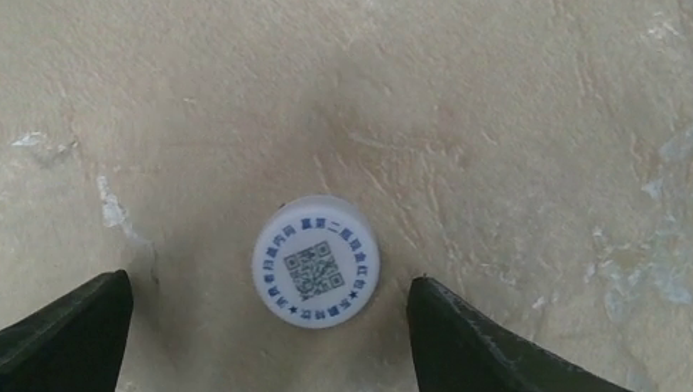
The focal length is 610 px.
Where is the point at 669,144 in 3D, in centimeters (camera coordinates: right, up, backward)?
(7.8, 1.3, -15.3)

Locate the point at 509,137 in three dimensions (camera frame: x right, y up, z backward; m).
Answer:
(0.039, 0.014, -0.151)

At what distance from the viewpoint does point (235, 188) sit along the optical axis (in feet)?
0.488

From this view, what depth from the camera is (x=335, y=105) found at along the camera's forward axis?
14.7cm

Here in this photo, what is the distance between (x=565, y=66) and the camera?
5.85 inches

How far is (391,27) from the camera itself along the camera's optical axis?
0.475ft

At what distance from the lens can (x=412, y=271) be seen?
15.5 cm

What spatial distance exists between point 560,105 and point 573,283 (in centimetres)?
4.4

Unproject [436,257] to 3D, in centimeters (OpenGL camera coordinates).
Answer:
(2.2, -1.5, -15.5)

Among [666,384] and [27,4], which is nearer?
[27,4]

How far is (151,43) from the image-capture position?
0.142m

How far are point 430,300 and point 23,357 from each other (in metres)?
0.077

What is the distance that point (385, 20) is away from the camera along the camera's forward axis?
144 mm

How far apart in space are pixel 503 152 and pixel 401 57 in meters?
0.034

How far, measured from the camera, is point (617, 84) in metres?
0.150

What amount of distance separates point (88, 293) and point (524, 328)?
0.346 ft

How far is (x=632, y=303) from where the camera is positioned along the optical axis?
16.0 centimetres

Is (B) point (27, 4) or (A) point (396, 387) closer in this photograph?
(B) point (27, 4)

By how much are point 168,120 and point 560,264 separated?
0.103 m

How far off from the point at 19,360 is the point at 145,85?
0.076 m
